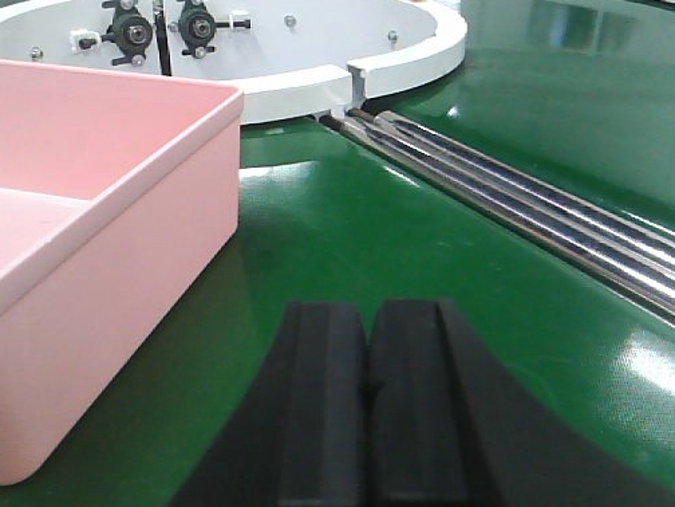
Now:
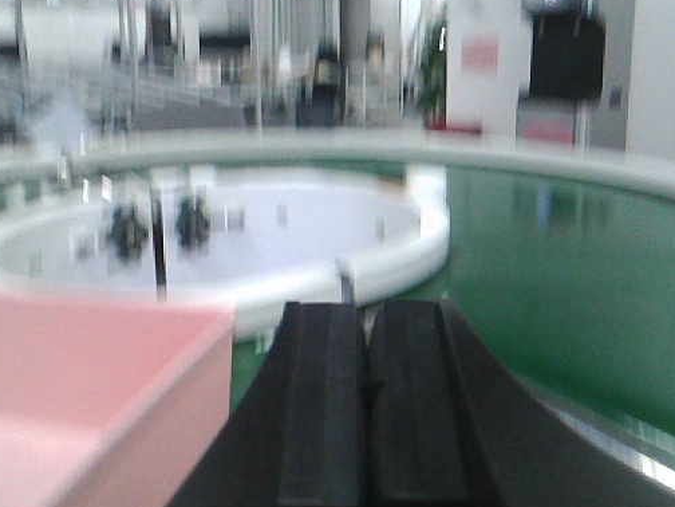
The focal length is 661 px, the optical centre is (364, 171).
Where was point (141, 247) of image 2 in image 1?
[144, 41]
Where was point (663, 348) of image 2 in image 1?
[669, 151]
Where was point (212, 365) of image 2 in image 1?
[217, 135]
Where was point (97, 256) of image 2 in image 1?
[99, 47]
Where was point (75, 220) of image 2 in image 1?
[75, 14]
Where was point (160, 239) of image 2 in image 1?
[163, 34]
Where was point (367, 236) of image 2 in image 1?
[379, 42]
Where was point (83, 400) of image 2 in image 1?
[91, 170]
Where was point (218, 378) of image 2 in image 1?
[224, 149]
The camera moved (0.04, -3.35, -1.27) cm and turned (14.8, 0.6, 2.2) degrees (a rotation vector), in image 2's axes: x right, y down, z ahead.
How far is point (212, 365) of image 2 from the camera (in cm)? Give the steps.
Same point in image 1: (217, 135)
Lens distortion: small
Corrected for the turn = (217, 135) rotated by (-14.8, -0.6, -2.2) degrees = (209, 314)
Parallax in y = 314 - 365 = -51 px
Pixels from centre = 314 - 171 = 143 px
Depth = (focal length * move down - pixels from centre * move ahead) / parallax = (661 * (-3.35) - 143 * (-1.27)) / (-51) = (-2214.35 - (-181.61)) / (-51) = -2032.74 / (-51) = 39.9 cm
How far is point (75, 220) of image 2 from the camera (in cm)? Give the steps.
Same point in image 1: (75, 14)
Lens distortion: small
Corrected for the turn = (75, 14) rotated by (-14.8, -0.6, -2.2) degrees = (72, 198)
Parallax in y = 198 - 220 = -22 px
Pixels from centre = 198 - 171 = 27 px
Depth = (focal length * move down - pixels from centre * move ahead) / parallax = (661 * (-3.35) - 27 * (-1.27)) / (-22) = (-2214.35 - (-34.29)) / (-22) = -2180.06 / (-22) = 99.1 cm
